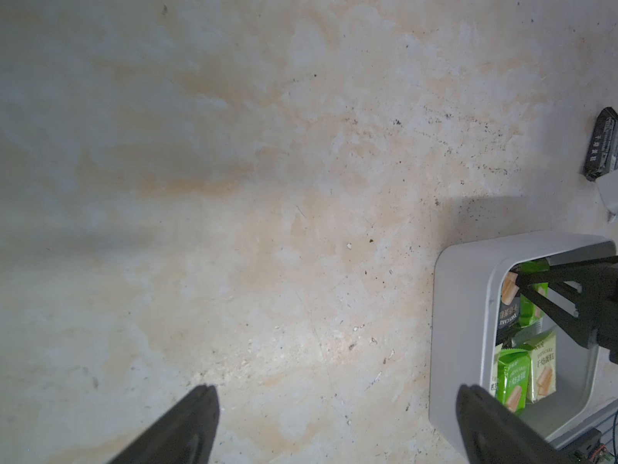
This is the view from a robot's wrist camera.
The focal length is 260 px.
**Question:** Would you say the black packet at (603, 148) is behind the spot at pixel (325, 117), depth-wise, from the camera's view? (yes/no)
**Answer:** yes

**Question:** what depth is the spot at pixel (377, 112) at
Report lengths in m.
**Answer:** 0.19 m

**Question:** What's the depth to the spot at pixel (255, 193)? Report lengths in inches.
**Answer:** 6 in

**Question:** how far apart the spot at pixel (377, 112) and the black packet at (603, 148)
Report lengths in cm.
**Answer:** 31 cm

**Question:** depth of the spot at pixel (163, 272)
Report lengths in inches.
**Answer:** 6 in

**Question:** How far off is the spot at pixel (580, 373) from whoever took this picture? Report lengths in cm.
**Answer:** 27 cm

